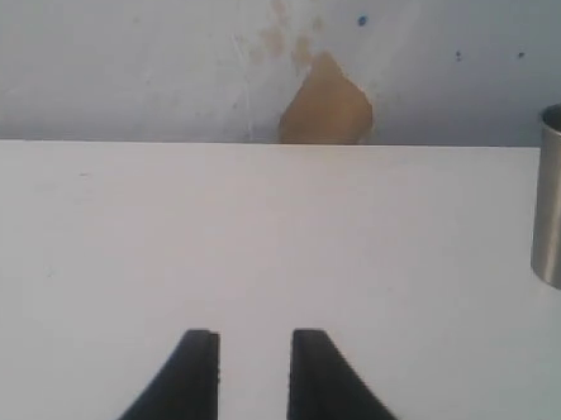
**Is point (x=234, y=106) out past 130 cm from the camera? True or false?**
false

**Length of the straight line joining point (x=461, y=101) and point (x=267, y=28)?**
approx. 24.0 cm

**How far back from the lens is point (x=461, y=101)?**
approx. 73.6 cm

